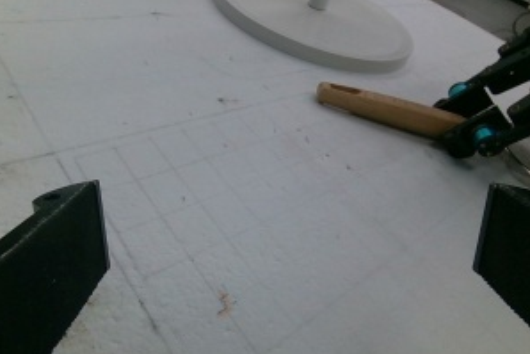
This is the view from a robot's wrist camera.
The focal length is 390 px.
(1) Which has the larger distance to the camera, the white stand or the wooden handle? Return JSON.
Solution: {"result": "white stand"}
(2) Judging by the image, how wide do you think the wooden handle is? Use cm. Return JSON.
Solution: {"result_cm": 2.0}
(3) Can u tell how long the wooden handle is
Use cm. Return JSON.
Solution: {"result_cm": 9.8}
